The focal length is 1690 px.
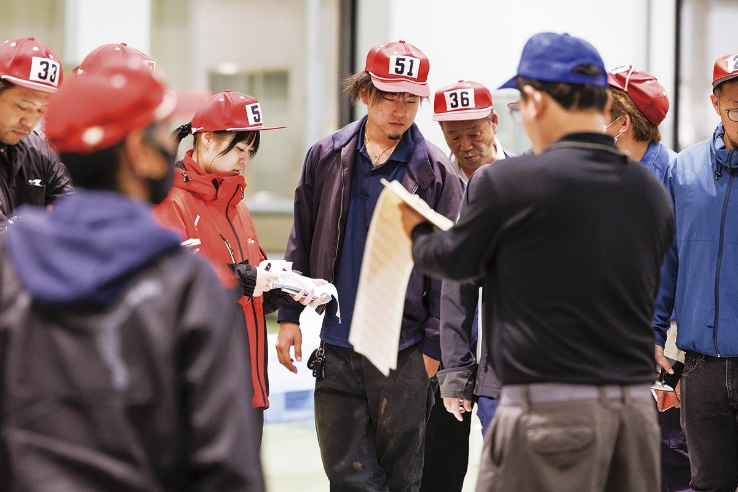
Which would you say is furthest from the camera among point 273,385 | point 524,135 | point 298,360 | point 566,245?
point 524,135

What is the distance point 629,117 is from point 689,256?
85cm

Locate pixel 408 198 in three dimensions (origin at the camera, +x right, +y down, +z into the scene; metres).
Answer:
(0.09, -0.11, 3.85)

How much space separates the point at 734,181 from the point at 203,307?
3308mm

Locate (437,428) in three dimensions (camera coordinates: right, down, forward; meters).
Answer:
(0.26, 0.70, 6.44)

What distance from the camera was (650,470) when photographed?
144 inches

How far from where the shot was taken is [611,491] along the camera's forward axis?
12.0ft

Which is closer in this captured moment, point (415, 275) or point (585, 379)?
point (585, 379)

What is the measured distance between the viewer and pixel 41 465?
237 cm

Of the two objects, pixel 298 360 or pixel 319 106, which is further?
pixel 319 106

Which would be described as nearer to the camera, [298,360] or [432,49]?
[298,360]

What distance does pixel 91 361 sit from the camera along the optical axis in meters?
2.37

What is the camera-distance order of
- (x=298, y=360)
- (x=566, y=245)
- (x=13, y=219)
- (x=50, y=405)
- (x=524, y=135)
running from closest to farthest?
(x=50, y=405) < (x=566, y=245) < (x=13, y=219) < (x=298, y=360) < (x=524, y=135)

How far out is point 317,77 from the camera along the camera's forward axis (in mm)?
16475

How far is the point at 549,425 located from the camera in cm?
350

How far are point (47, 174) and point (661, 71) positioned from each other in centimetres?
1074

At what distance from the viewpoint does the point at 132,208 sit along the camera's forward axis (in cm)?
247

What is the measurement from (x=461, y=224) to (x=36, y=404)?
1400mm

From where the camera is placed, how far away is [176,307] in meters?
2.42

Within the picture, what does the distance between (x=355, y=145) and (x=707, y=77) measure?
392 inches

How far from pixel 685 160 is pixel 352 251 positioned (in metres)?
1.20

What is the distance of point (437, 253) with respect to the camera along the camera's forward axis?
3.68m

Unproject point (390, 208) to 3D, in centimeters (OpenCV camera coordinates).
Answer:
(5, -9, 393)
